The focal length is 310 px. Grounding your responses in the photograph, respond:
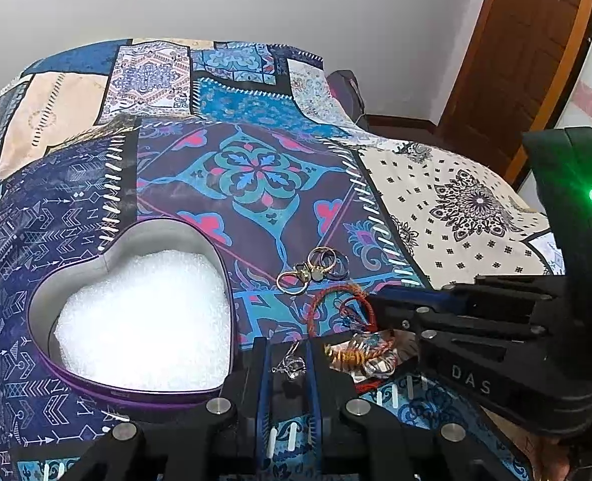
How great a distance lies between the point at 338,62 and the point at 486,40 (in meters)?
1.04

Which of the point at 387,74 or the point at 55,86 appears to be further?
the point at 387,74

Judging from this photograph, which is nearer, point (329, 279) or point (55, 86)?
point (329, 279)

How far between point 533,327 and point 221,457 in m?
0.13

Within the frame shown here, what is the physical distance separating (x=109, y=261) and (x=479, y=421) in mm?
220

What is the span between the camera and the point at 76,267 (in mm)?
122

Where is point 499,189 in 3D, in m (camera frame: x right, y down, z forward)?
(0.258, -0.071, 0.327)

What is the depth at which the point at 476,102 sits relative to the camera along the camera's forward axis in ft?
5.33

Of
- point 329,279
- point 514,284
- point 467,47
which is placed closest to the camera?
point 514,284

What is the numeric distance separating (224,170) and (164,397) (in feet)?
0.57

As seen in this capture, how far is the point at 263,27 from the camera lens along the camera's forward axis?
1.21 metres

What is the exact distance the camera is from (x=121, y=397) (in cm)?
9.1

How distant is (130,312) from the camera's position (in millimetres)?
123

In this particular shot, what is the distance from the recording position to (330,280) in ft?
0.66

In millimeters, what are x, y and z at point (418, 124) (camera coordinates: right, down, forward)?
(904, -878, 2058)

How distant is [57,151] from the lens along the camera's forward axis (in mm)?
213

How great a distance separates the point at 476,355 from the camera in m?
0.09
